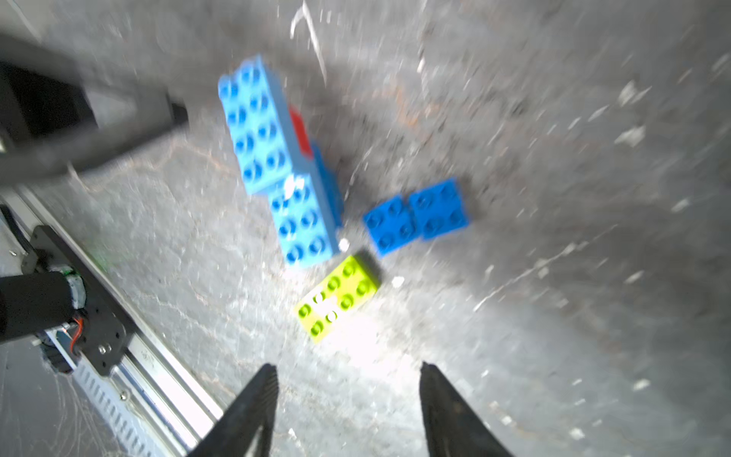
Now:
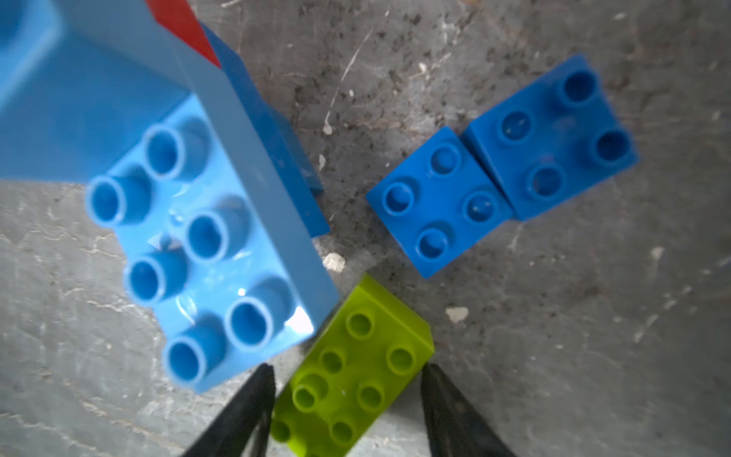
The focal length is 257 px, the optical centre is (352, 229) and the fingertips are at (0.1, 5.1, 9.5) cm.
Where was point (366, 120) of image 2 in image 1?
[370, 181]
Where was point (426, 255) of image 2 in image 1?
[381, 246]
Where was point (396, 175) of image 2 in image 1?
[375, 210]
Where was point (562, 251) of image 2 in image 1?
[449, 260]
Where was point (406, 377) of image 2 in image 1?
[365, 298]
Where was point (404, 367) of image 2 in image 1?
[365, 293]
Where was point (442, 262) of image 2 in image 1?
[387, 251]
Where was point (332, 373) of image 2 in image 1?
[330, 291]
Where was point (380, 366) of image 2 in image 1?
[355, 291]
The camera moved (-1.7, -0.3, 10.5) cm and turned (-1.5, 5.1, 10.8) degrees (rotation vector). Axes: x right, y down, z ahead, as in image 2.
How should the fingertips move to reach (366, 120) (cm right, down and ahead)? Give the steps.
Match in image 1: (370, 181)
Lens distortion: small
Corrected for the turn = (370, 181) rotated by (1.5, -5.1, -10.8) degrees = (337, 174)
Parallax in y = 174 - 120 = 54 px
Pixels from centre = 174 - 229 = -55 px
Depth = (focal length · move down - pixels from centre · move ahead) / parallax = (257 · (-0.3) - (-55) · 10.5) / 54 = (-77.1 - (-577.5)) / 54 = 500.4 / 54 = 9.3 cm
Right of the camera ≈ 0.5 cm
Down from the camera ≈ -3.7 cm
From the fingertips = (right, down, depth) - fingertips = (0.5, -3.7, 9.3) - (0.1, 5.1, 9.5) = (0.4, -8.8, -0.2) cm
Would closing now pinch that exact spot? no
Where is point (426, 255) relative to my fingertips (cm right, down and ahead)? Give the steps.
Match in image 1: (381, 246)
Lens distortion: small
Corrected for the turn = (381, 246) rotated by (1.5, -5.1, -10.8) degrees = (360, 236)
Parallax in x = 360 - 426 = -66 px
Pixels from centre = 360 - 352 = 8 px
Depth = (focal length · move right - pixels from centre · move ahead) / parallax = (257 · (-1.7) - 8 · 10.5) / (-66) = (-436.9 - 84) / (-66) = -520.9 / (-66) = 7.9 cm
Right of the camera = (x - centre x) · depth / focal length = (426 - 352) · 7.9 / 257 = 2.3 cm
Down from the camera = (y - centre y) · depth / focal length = (255 - 229) · 7.9 / 257 = 0.8 cm
From the fingertips = (right, down, depth) - fingertips = (2.3, 0.8, 7.9) - (0.1, 5.1, 9.5) = (2.2, -4.3, -1.6) cm
Would closing now pinch that exact spot? no
